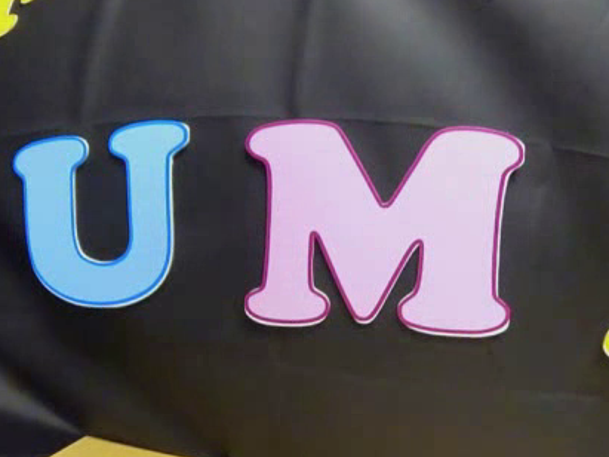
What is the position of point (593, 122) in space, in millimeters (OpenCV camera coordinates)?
(371, -186, 545)

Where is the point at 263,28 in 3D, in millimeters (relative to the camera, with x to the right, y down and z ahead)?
(-61, -326, 625)

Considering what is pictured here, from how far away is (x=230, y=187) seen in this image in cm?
64.1

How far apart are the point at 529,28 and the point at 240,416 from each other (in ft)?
2.593

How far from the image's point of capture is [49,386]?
2.551 ft

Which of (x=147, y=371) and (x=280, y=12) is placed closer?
(x=280, y=12)

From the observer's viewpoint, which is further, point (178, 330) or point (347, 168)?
point (178, 330)

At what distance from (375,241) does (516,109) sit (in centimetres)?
27.6

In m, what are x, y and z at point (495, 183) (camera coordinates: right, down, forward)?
(0.239, -0.075, 0.577)

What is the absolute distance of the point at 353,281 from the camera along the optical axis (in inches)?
24.22

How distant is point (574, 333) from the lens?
1.838ft

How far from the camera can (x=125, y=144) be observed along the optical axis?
660 millimetres

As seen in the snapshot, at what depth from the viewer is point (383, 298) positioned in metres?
0.609

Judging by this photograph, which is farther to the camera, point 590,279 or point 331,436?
point 331,436

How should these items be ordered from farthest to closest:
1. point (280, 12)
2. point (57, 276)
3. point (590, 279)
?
point (57, 276) > point (280, 12) > point (590, 279)

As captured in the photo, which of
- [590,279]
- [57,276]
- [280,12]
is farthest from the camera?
[57,276]

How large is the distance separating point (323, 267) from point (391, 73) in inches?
12.13

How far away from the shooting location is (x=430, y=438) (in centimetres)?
62.1

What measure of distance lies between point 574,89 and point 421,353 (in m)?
0.467

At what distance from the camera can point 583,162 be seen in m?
0.552

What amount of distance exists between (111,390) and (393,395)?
50.0cm

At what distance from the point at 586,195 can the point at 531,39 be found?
255 millimetres

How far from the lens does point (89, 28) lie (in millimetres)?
664
